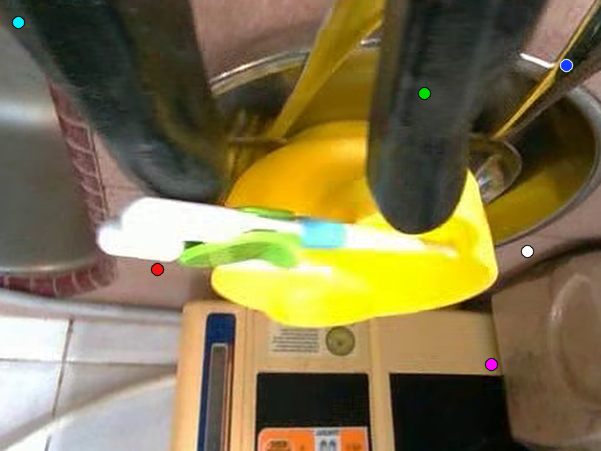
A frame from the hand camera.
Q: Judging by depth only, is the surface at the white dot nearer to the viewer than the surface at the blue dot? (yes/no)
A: no
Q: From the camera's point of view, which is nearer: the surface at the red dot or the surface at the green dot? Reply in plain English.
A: It looks like the surface at the green dot is nearer.
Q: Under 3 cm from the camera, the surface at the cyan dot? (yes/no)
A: no
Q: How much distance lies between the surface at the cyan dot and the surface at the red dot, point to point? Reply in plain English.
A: Estimated: 31.4 cm.
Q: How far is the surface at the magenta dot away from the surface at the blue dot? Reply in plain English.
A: ~29.0 cm
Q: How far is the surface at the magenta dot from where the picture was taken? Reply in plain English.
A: About 37.1 cm from the camera.
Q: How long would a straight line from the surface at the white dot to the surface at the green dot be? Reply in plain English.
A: roughly 29.3 cm
